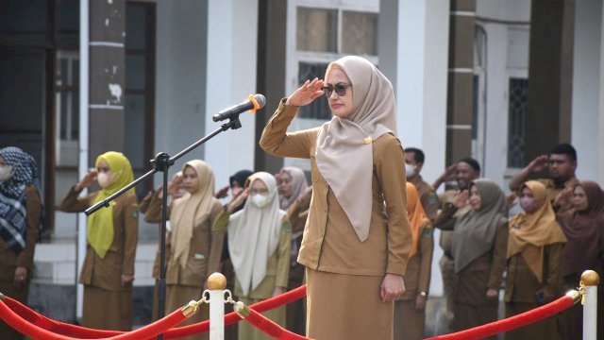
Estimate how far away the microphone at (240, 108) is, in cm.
1209.4
